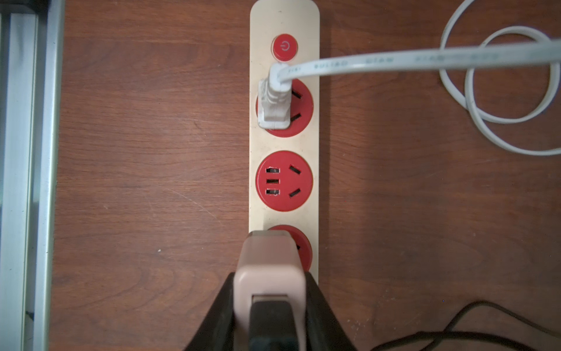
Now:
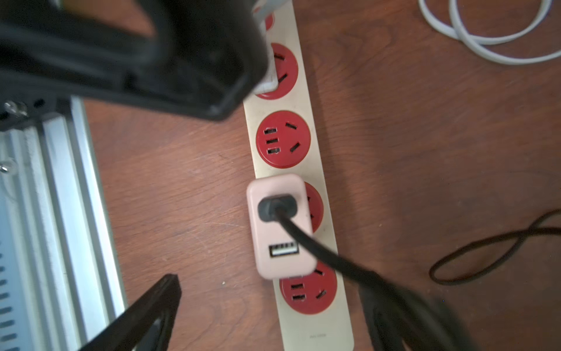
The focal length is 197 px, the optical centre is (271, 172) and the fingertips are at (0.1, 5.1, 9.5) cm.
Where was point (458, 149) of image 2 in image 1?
[419, 203]
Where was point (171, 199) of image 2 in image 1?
[130, 149]
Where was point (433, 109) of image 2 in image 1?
[411, 159]
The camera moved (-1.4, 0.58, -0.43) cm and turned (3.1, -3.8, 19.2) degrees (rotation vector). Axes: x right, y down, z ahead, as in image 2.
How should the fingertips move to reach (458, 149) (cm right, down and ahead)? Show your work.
Match in image 1: (419, 203)
Lens distortion: small, but non-square pixels can throw off triangulation
Depth by eye: about 15.0 cm
Right of the camera = (x - centre x) * depth / focal length = (458 - 271) * 15.0 / 197 = 14.2 cm
Down from the camera = (y - centre y) * depth / focal length = (149 - 172) * 15.0 / 197 = -1.8 cm
From the fingertips = (right, down, depth) - fingertips = (14.2, -1.8, 15.0) - (0.1, 5.1, 9.5) = (14.1, -6.9, 5.5) cm
Would the fingertips close on that exact spot? no
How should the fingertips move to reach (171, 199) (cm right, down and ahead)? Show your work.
Match in image 1: (130, 149)
Lens distortion: small
Without the rotation = (130, 149) rotated by (-3.1, 3.8, -19.2) degrees = (151, 204)
Shift in x = 151 - 171 = -20 px
Pixels from centre = 151 - 271 = -120 px
Depth = (focal length * move right - pixels from centre * move ahead) / shift = (197 * (-1.4) - (-120) * (-0.43)) / (-20) = (-275.8 - 51.6) / (-20) = -327.4 / (-20) = 16.4 cm
Right of the camera = (x - centre x) * depth / focal length = (171 - 271) * 16.4 / 197 = -8.3 cm
Down from the camera = (y - centre y) * depth / focal length = (199 - 172) * 16.4 / 197 = 2.2 cm
From the fingertips = (right, down, depth) - fingertips = (-8.3, 2.2, 16.4) - (0.1, 5.1, 9.5) = (-8.4, -2.9, 6.9) cm
Would the fingertips close on that exact spot? no
